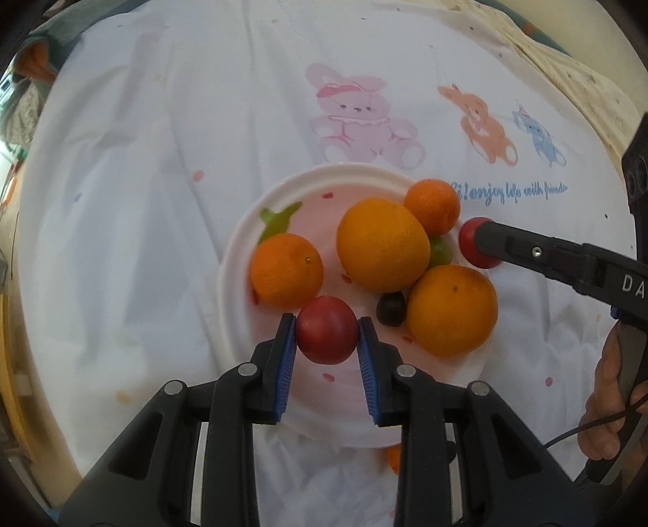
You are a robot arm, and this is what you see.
Query: what depth is the surface at column 156, row 365 at
No need to be exact.
Result: 12 cm
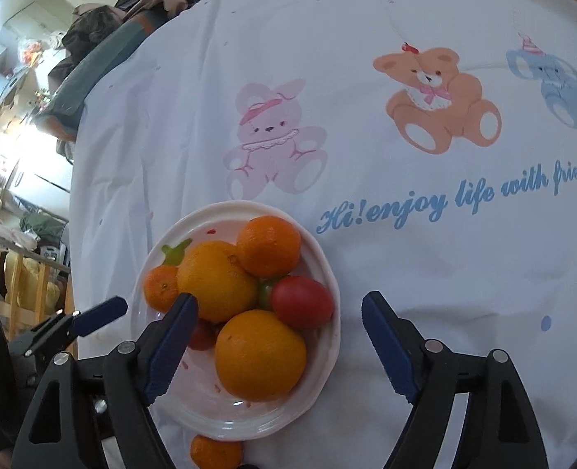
Query: what depth is the surface at column 237, row 198 at
No need to be exact.
Result: 24 cm
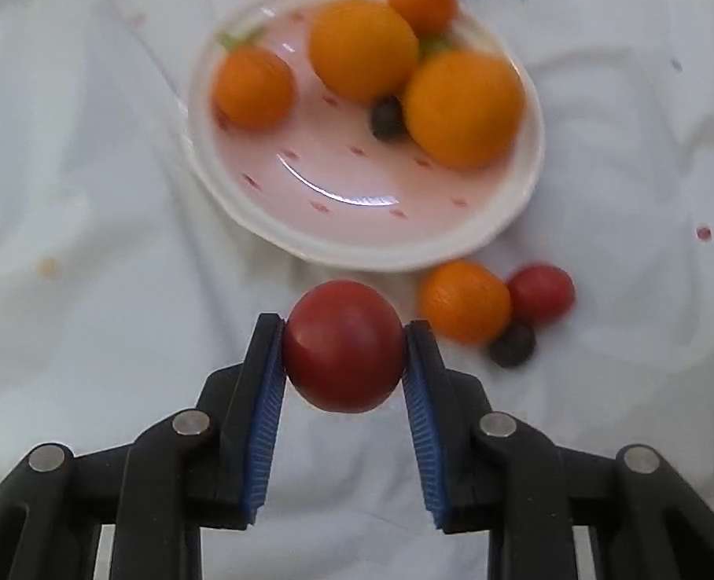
Query: what depth is the surface at column 49, row 109 at
No need to be exact.
Result: 22 cm
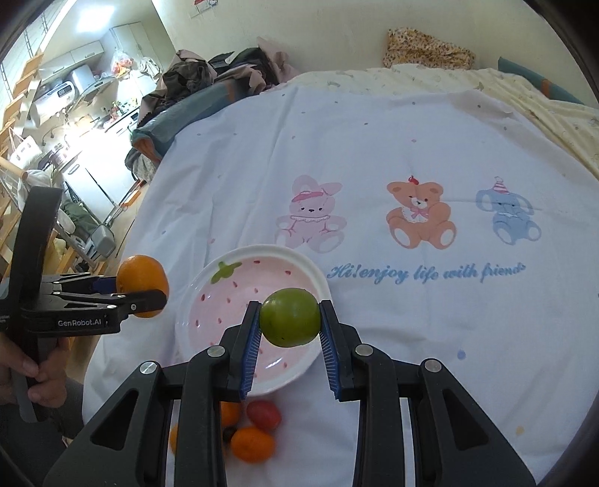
Query: what depth is the surface at column 196, row 223 at
No need to be exact.
Result: 40 cm
